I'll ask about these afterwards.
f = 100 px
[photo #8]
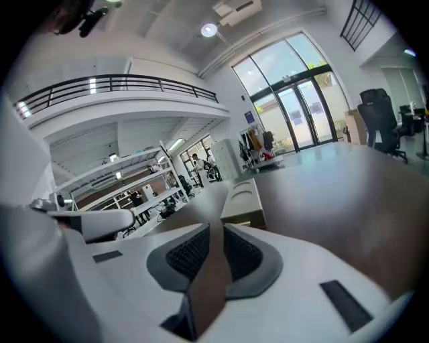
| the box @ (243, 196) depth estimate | 0.35 m |
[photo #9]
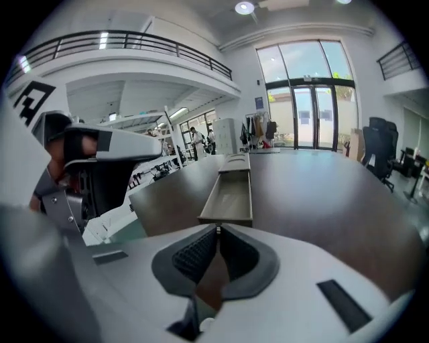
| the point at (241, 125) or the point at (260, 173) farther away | the point at (241, 125) |
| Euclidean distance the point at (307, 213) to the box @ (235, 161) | 0.35 m |
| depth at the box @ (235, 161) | 0.47 m |
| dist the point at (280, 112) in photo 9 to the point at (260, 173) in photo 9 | 4.42 m |
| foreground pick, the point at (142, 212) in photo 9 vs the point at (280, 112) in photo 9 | the point at (142, 212) in photo 9 |
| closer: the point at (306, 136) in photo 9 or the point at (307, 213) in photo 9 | the point at (307, 213) in photo 9 |
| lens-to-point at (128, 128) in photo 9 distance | 1.66 m |
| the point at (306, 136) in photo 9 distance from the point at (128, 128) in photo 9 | 5.62 m |
